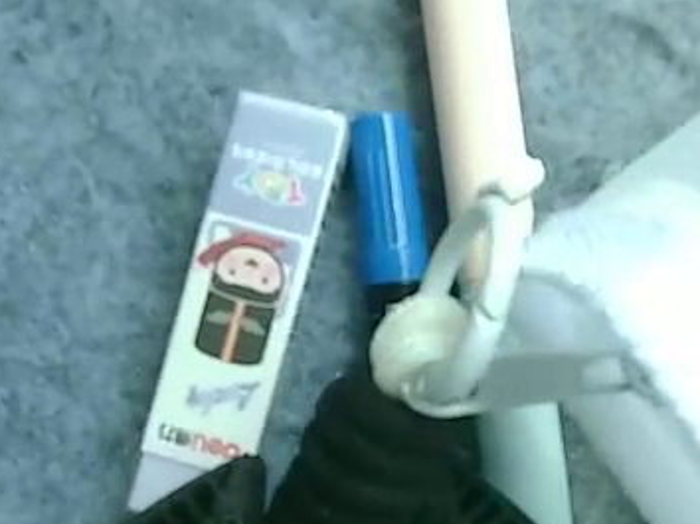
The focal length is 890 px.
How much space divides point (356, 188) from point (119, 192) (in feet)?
0.12

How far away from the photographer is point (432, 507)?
0.374 ft

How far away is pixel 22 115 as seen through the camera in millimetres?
138

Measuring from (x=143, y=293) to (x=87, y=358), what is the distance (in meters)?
0.01

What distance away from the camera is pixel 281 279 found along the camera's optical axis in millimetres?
122

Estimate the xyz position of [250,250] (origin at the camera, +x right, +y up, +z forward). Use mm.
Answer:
(-14, 2, 122)

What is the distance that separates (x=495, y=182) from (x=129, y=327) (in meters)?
0.06

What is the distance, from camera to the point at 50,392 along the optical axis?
13.5 cm

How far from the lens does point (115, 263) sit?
5.38 inches

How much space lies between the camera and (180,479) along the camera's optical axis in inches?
4.67

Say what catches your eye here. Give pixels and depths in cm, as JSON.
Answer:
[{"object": "sleeved eraser", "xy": [238, 305], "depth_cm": 12.1}, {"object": "cream pen", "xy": [463, 18], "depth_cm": 13.0}]

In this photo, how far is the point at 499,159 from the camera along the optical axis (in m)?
0.13

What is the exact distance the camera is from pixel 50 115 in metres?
0.14

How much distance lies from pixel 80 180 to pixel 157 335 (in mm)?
27

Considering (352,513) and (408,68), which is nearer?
(352,513)

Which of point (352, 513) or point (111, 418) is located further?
point (111, 418)

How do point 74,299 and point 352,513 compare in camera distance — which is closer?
point 352,513

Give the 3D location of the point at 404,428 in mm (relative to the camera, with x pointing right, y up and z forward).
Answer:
(7, -21, 110)
